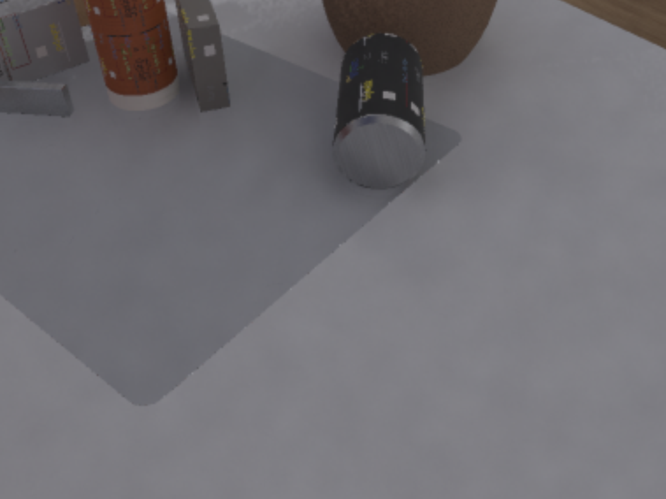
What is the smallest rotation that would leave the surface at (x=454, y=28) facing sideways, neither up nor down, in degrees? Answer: about 10 degrees
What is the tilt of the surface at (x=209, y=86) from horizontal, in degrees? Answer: about 90 degrees
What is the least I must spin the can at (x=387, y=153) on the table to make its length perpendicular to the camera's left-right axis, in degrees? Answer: about 5 degrees
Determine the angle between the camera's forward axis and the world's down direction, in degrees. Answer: about 46 degrees
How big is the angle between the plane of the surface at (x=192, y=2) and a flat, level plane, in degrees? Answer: about 0 degrees
